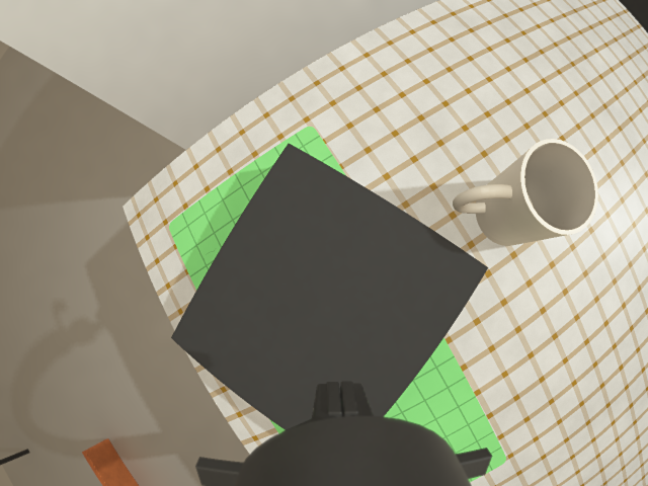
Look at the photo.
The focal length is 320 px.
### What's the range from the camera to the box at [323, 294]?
0.256 meters

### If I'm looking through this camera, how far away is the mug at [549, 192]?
0.242 meters

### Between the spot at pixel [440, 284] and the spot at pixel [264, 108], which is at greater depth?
The spot at pixel [264, 108]

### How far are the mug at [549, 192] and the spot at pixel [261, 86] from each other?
0.673 meters

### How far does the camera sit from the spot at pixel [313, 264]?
0.260 meters

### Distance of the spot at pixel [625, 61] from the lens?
0.262 meters

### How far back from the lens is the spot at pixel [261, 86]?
0.704 meters

